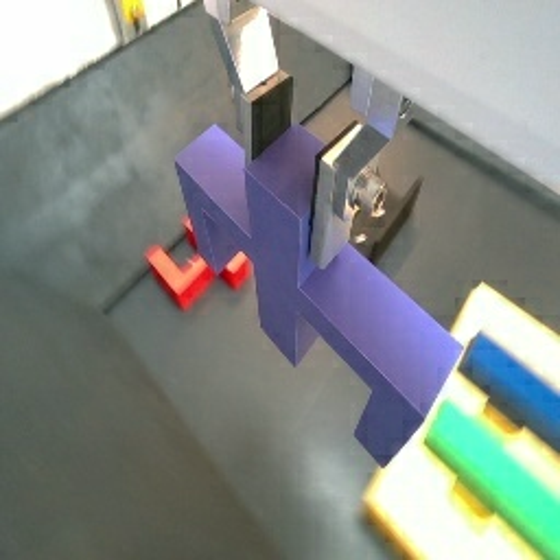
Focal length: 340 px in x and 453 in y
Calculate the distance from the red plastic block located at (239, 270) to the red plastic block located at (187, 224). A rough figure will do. Looks like 10 centimetres.
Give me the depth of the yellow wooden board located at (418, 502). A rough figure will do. I'd estimate 30 centimetres.
